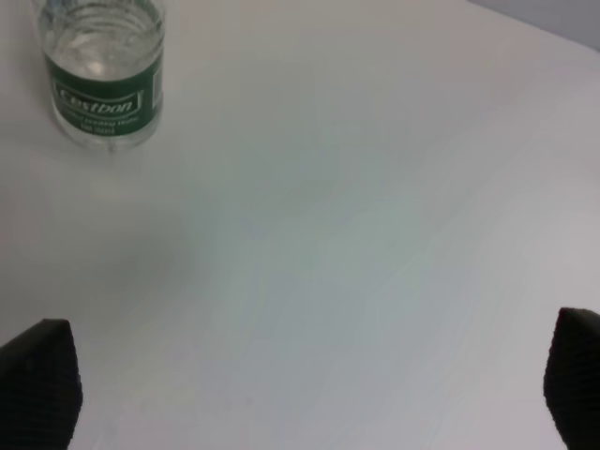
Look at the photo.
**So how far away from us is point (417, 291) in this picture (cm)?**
The depth is 34.9 centimetres.

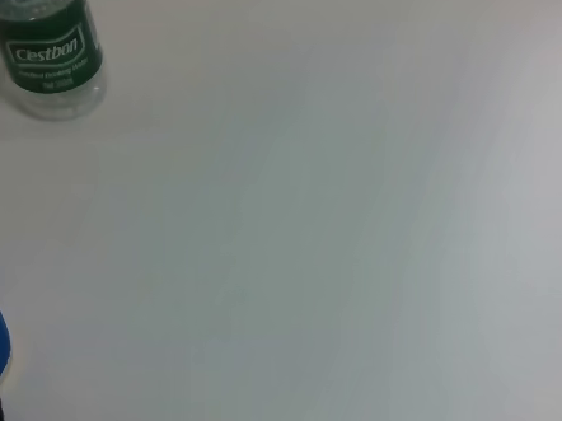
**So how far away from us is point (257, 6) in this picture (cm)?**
The depth is 53.8 centimetres.

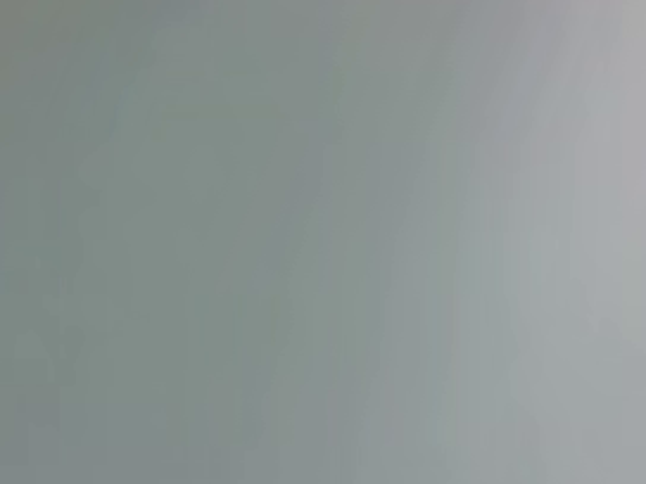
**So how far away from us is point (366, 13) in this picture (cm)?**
The depth is 48.0 centimetres.

